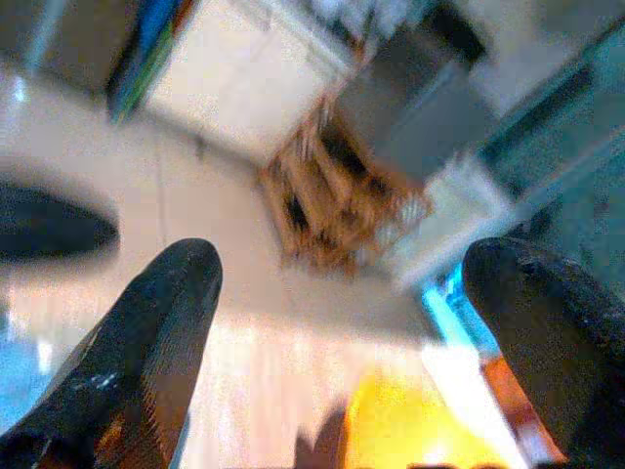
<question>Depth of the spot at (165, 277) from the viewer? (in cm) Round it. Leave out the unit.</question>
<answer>8</answer>
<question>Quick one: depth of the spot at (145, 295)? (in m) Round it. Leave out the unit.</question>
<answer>0.07</answer>
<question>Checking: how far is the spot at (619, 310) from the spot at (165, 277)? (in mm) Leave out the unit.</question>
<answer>80</answer>
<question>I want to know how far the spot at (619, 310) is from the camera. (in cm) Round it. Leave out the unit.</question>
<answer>7</answer>
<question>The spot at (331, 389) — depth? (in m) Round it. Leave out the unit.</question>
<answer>0.30</answer>
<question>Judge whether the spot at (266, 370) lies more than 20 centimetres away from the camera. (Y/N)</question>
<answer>Y</answer>
